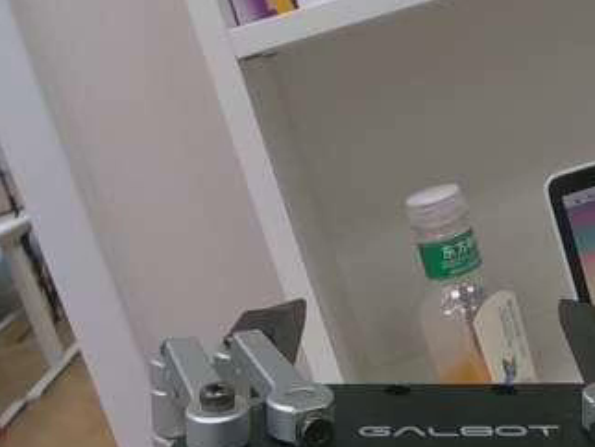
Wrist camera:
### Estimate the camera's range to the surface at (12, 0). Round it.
It's 0.69 metres away.

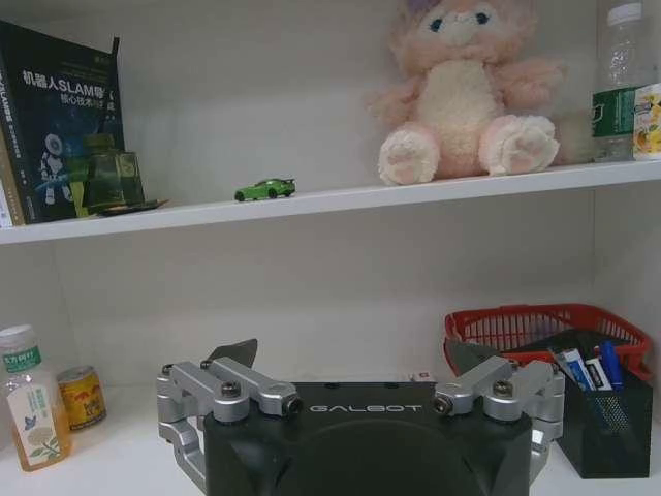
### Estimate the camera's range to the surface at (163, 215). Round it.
It's 0.47 metres away.

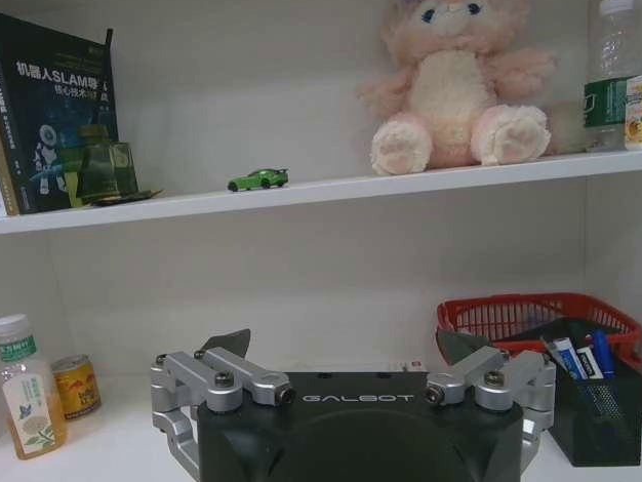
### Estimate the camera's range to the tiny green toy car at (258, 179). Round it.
It's 0.51 metres away.

